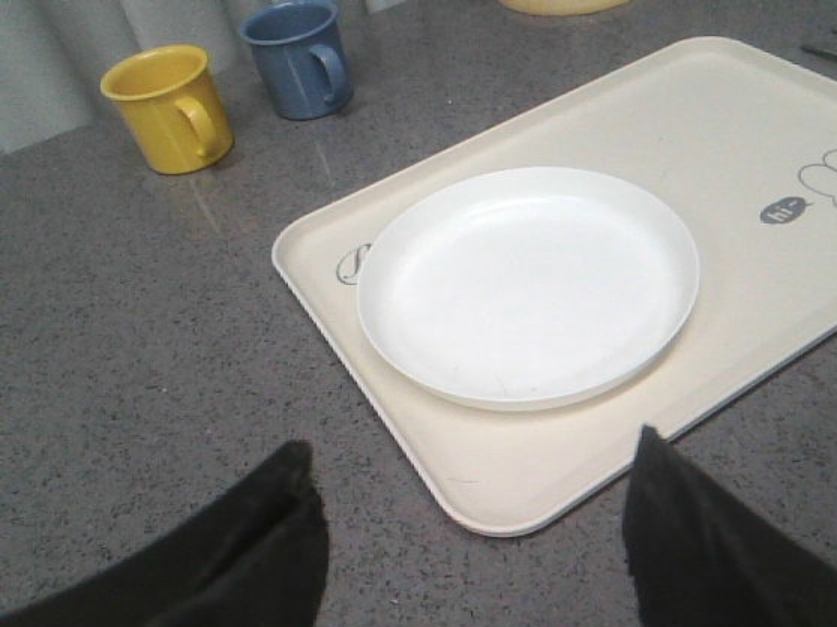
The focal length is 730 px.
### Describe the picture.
A white plate sits on a cream tray on a speckled dark grey surface, with a yellow mug and a blue mug behind it and two dark gripper fingers in the foreground.

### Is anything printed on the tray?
Yes, there is.

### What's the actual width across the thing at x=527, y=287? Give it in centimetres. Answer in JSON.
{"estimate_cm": 18}

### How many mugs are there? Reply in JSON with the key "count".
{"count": 2}

